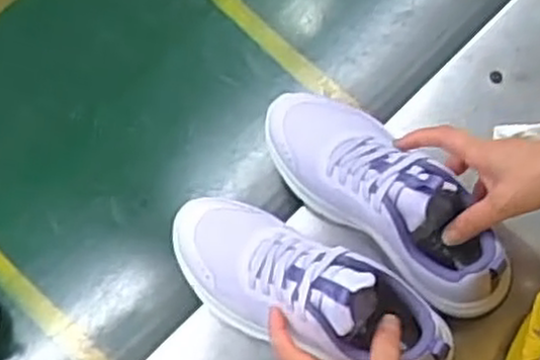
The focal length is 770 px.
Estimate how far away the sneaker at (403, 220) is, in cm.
66.2
